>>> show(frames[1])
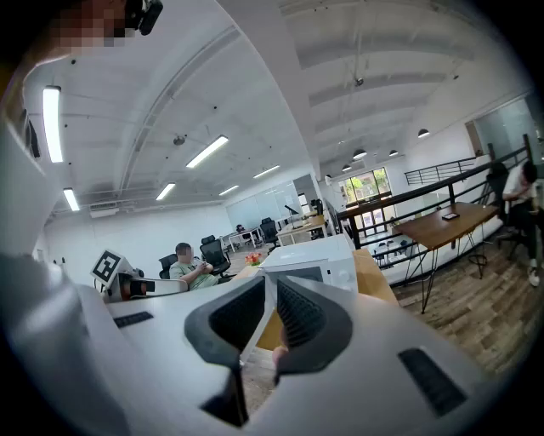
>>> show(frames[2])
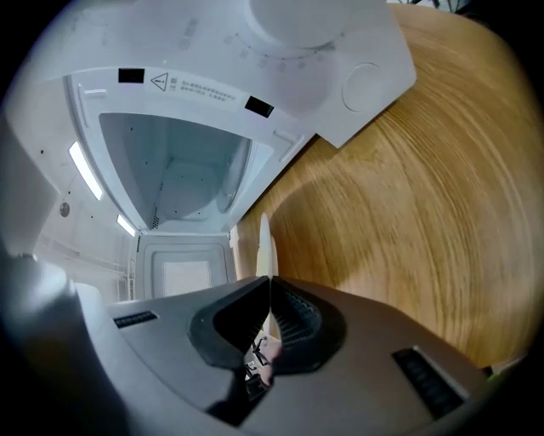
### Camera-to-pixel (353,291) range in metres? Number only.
0.1

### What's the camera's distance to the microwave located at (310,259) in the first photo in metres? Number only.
0.5

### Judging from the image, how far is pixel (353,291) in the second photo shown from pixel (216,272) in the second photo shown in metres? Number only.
0.3

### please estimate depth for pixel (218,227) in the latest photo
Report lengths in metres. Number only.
0.3

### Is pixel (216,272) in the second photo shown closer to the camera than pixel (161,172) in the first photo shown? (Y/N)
Y.

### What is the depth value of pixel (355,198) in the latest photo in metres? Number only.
0.1

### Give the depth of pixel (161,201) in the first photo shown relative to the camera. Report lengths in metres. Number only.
4.0

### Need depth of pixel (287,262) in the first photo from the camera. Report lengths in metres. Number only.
0.6

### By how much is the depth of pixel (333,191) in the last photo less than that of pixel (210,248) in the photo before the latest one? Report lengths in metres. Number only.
2.7

